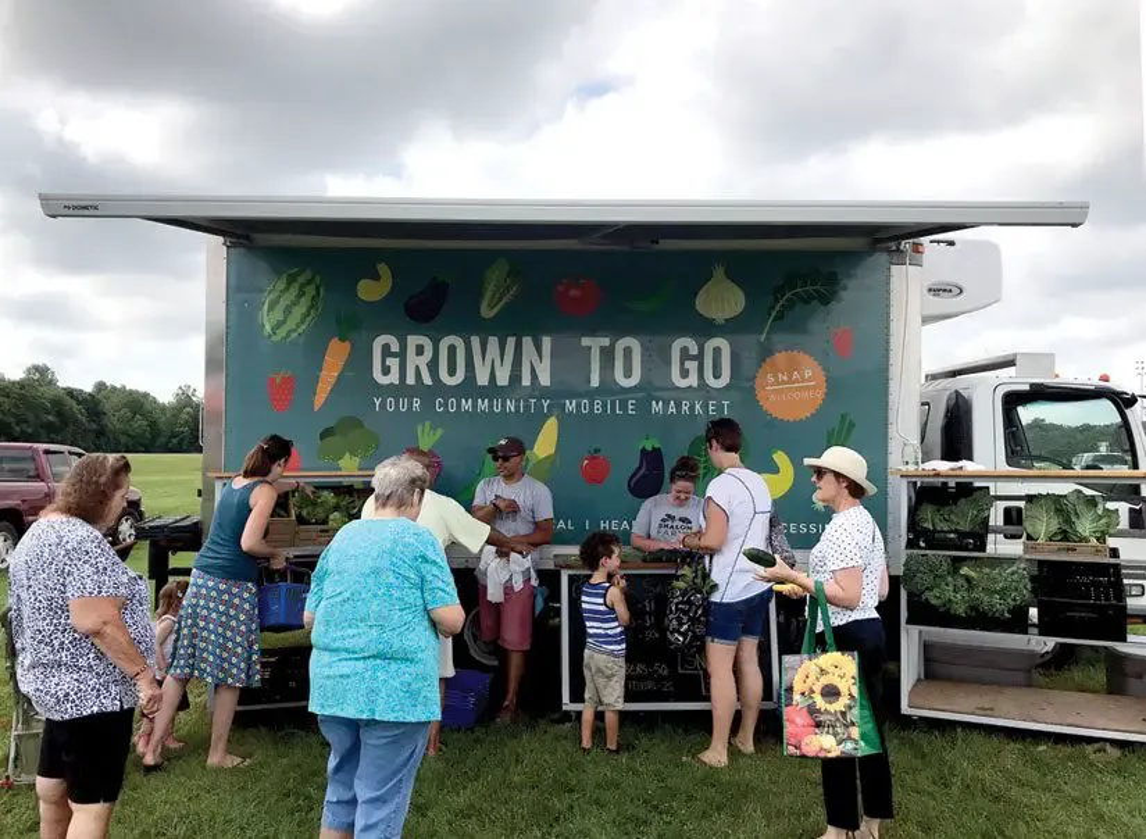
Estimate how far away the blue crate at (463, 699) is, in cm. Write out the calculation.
Opposite edges: (466, 669), (466, 729)
True size ≈ 34.6 cm
Apparent size = 729 − 669 = 60 px
Focal length ≈ 860 px
Distance from the camera = focal length × true size ÷ apparent size = 860 × 34.6 ÷ 60 = 495.9 cm
